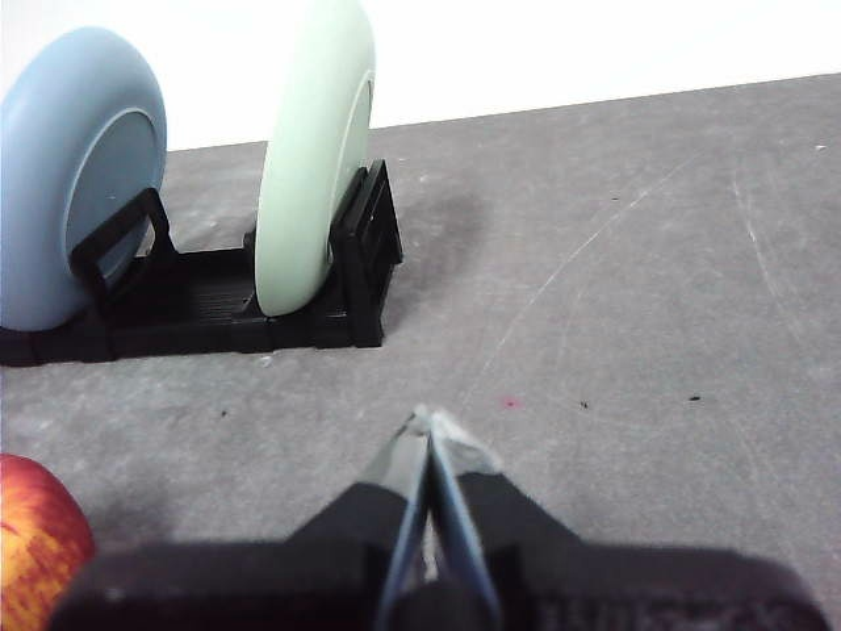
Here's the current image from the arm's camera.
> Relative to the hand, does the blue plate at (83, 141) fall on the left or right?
Left
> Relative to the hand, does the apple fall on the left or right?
Left
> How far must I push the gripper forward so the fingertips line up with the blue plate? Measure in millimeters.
Approx. 224 millimetres
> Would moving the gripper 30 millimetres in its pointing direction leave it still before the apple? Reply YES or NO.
YES
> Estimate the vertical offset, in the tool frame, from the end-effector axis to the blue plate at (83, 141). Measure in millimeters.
Up by 43 millimetres
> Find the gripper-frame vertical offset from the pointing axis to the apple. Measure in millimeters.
Down by 81 millimetres
